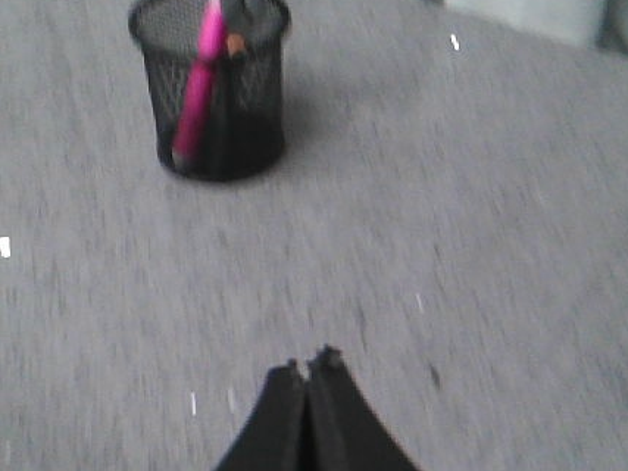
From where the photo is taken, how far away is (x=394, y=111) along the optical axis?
0.498m

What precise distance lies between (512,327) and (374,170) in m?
0.138

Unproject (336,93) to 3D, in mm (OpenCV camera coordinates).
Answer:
(16, -101, 512)

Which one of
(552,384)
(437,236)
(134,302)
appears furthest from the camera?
(437,236)

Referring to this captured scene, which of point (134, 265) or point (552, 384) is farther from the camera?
point (134, 265)

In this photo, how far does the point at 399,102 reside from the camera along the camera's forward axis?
0.505m

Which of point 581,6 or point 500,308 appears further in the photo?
point 581,6

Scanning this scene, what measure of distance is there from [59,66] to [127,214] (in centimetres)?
17.3

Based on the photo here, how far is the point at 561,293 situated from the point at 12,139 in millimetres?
349

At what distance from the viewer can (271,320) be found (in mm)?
367

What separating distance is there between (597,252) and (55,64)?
39.5 cm

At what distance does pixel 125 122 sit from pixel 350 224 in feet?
0.574

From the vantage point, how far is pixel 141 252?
39.8cm

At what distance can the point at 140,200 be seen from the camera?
1.405ft

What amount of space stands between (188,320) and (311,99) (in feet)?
0.678

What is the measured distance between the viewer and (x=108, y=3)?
59.6 centimetres

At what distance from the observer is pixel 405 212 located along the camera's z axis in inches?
16.78

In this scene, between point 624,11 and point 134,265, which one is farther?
point 624,11

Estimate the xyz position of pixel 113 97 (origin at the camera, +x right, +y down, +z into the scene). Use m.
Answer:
(-0.140, -0.096, 0.502)

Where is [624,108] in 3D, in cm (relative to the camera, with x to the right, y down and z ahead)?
(21.5, -8.8, 50.3)

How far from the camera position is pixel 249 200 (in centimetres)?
43.0

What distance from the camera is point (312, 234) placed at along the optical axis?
41.2 centimetres

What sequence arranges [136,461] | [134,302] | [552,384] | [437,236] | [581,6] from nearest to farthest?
[136,461] → [552,384] → [134,302] → [437,236] → [581,6]
